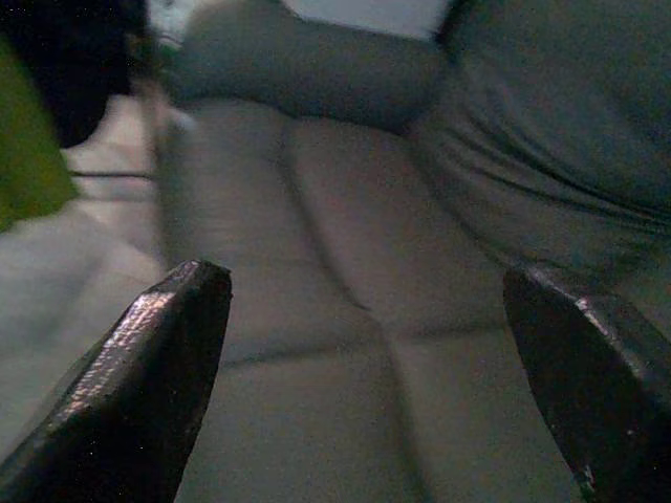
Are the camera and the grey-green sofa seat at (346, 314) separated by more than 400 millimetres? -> Yes
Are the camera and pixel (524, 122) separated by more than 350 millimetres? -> Yes
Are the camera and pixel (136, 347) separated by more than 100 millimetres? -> No
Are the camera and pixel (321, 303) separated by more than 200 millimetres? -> Yes
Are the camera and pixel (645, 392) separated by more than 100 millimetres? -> No
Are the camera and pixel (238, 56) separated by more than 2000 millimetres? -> No
